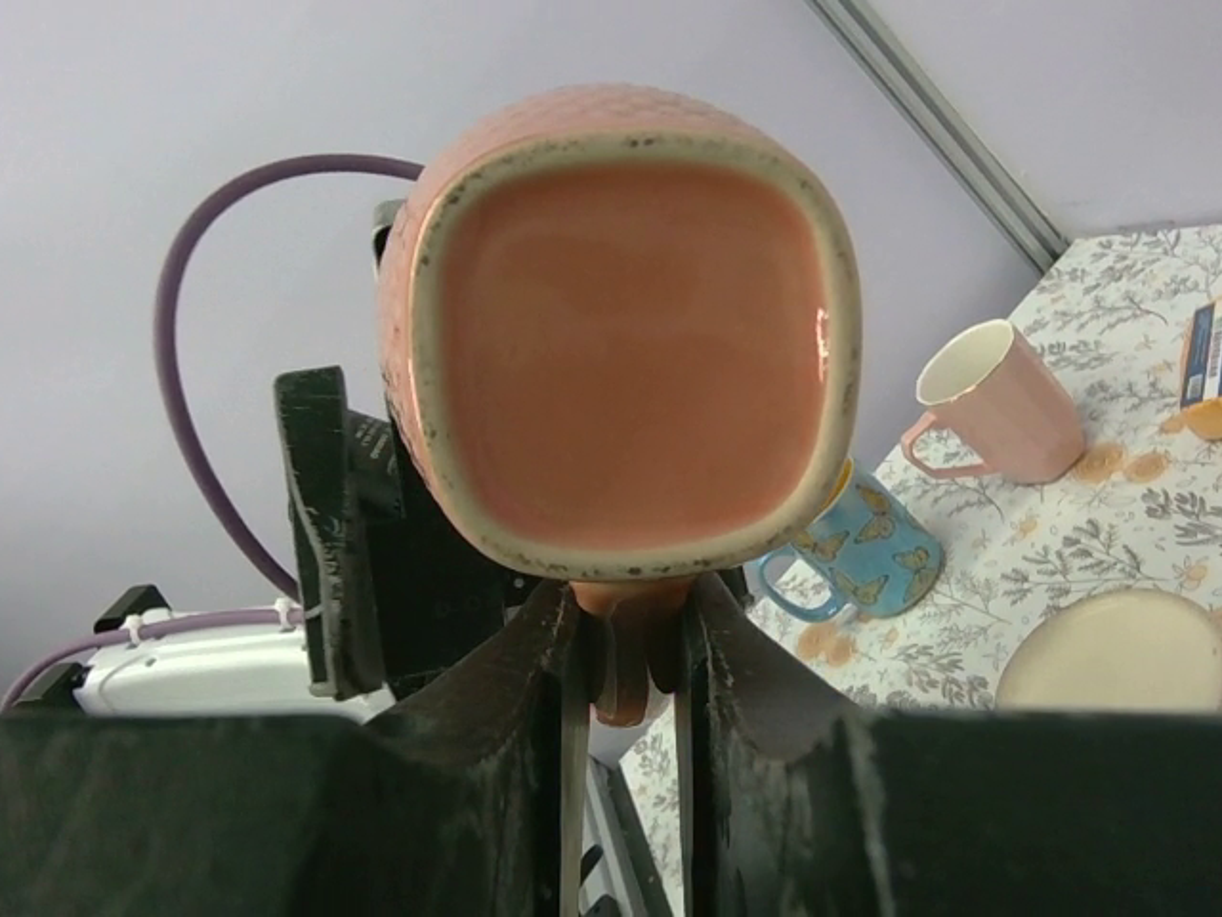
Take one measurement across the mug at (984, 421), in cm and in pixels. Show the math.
Real span ≈ 11.9 cm
Edge pixels: (934, 358), (1032, 482)
Span in pixels = sqrt((1032 - 934)^2 + (482 - 358)^2) = 158 px
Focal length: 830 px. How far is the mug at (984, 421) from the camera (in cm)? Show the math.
Depth = focal length * real span / span in pixels = 830 * 11.9 / 158 = 62.5 cm
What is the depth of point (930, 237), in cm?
85.6
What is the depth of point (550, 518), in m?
0.10
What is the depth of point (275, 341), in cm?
74.4
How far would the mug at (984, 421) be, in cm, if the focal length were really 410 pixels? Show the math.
Depth = focal length * real span / span in pixels = 410 * 11.9 / 158 = 30.9 cm
